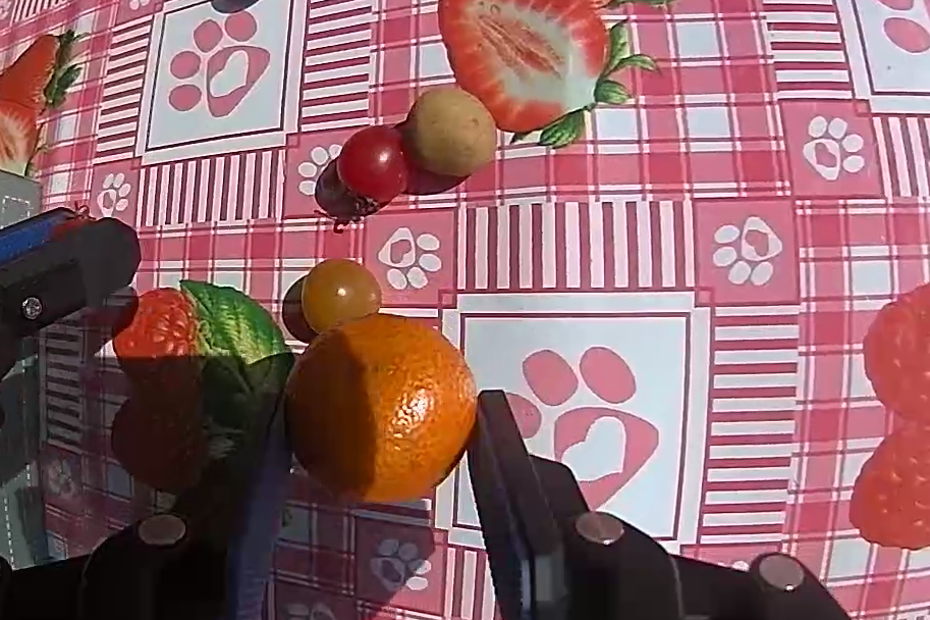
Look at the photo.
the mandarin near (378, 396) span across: 3.5 centimeters
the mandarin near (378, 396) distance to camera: 10.8 centimeters
